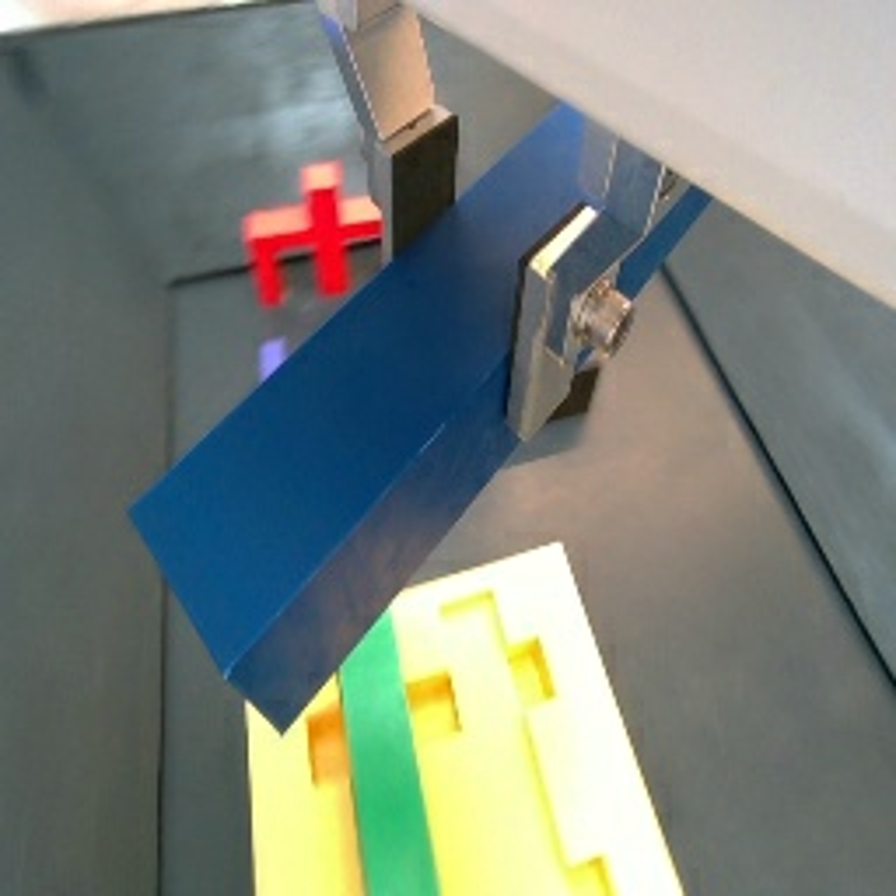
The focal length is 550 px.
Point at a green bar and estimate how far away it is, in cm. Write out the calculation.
Pixel: (407, 789)
Endpoints: (352, 763), (415, 753)
Apparent span = sqrt((415 - 352)**2 + (763 - 753)**2) = 64 px
Actual span ~ 3.5 cm
Depth = focal length * actual span / apparent span = 550 * 3.5 / 64 = 30.1 cm
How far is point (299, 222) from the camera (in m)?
0.55
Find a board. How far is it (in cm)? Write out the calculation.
Pixel: (603, 789)
Endpoints: (253, 728), (621, 719)
Apparent span = sqrt((621 - 253)**2 + (728 - 719)**2) = 368 px
Actual span ~ 23.3 cm
Depth = focal length * actual span / apparent span = 550 * 23.3 / 368 = 34.8 cm
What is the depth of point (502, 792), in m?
0.33
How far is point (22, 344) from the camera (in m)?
0.42
